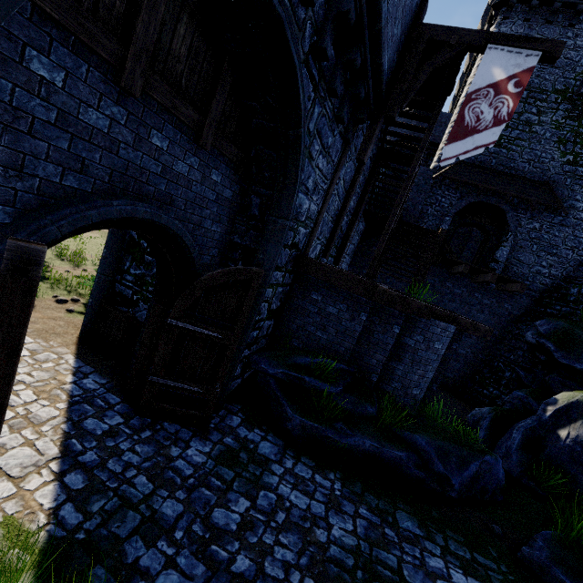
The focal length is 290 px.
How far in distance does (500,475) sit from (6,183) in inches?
403

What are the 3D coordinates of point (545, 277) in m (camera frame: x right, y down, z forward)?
(13.07, -0.73, 15.02)

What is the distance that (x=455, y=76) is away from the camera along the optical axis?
804 centimetres

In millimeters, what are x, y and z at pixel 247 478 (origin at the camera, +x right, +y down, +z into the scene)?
(-779, 3299, 5137)

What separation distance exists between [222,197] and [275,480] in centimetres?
533

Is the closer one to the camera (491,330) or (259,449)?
(259,449)

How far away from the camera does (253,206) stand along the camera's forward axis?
6105mm

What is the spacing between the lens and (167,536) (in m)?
3.86

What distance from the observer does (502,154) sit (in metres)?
15.5

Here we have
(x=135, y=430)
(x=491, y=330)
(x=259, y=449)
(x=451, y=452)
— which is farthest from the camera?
(x=491, y=330)

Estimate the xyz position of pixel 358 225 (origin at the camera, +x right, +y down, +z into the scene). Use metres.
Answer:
(3.43, -3.38, 14.93)

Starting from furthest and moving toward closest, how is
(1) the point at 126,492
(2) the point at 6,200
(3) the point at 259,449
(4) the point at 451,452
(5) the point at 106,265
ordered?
(5) the point at 106,265
(4) the point at 451,452
(3) the point at 259,449
(1) the point at 126,492
(2) the point at 6,200

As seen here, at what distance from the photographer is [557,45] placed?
638cm

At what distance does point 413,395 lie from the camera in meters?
8.56

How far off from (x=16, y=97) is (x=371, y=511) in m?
7.20

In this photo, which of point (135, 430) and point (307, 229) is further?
point (307, 229)

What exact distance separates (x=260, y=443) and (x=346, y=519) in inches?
81.6

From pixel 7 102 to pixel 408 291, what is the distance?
11731 mm

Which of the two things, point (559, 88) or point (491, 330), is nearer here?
point (491, 330)

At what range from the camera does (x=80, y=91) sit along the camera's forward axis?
2889 millimetres

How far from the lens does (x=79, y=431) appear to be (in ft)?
16.1

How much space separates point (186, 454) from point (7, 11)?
19.0ft

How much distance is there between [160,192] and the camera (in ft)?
13.9
